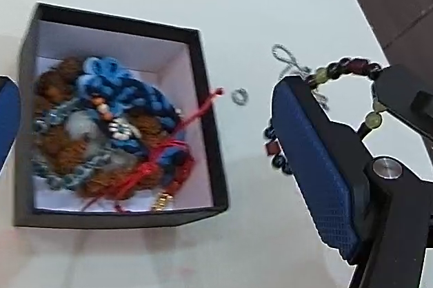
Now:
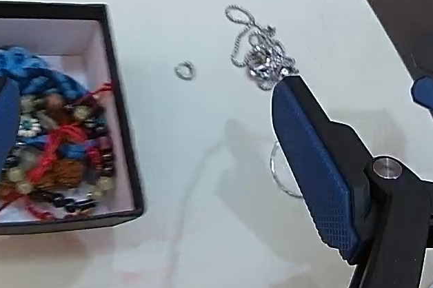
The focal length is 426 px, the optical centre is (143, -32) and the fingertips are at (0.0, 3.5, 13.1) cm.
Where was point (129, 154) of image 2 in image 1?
[216, 163]
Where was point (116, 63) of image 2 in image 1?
[207, 82]
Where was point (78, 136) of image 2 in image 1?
[164, 143]
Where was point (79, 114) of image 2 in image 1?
[166, 123]
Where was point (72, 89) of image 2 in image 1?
[157, 101]
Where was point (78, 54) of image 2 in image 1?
[155, 71]
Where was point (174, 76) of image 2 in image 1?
[231, 100]
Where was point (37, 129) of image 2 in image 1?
[129, 133]
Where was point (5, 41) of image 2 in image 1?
[100, 51]
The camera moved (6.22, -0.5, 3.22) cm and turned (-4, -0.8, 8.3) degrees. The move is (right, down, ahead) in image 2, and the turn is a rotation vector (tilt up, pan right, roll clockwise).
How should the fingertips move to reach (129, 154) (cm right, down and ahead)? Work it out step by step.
Match in image 1: (216, 163)
Lens distortion: too large to triangulate
Depth by eye ≈ 18.8 cm
Right of the camera ≈ -0.6 cm
Down from the camera ≈ 8.8 cm
Offset = (right, down, depth) - fingertips = (-0.6, 8.8, 18.8) - (0.0, 3.5, 13.1) = (-0.6, 5.3, 5.7) cm
Would closing now pinch that exact spot? no
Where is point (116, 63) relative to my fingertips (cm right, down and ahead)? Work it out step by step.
Match in image 1: (207, 82)
Lens distortion: small
With the camera's turn undone = (207, 82) rotated by (4, 0.8, -8.3) degrees = (226, 40)
Disparity in x = 226 - 116 = 110 px
Pixels from centre = 226 - 143 = 83 px
Depth = (focal length * move right - pixels from centre * move ahead) / disparity = (426 * 6.22 - 83 * 3.22) / 110 = (2649.72 - 267.26) / 110 = 2382.46 / 110 = 21.7 cm
Right of the camera = (x - centre x) * depth / focal length = (116 - 143) * 21.7 / 426 = -1.4 cm
Down from the camera = (y - centre y) * depth / focal length = (63 - (-32)) * 21.7 / 426 = 4.8 cm
Offset = (right, down, depth) - fingertips = (-1.4, 4.8, 21.7) - (0.0, 3.5, 13.1) = (-1.4, 1.3, 8.6) cm
Would closing now pinch that exact spot? no
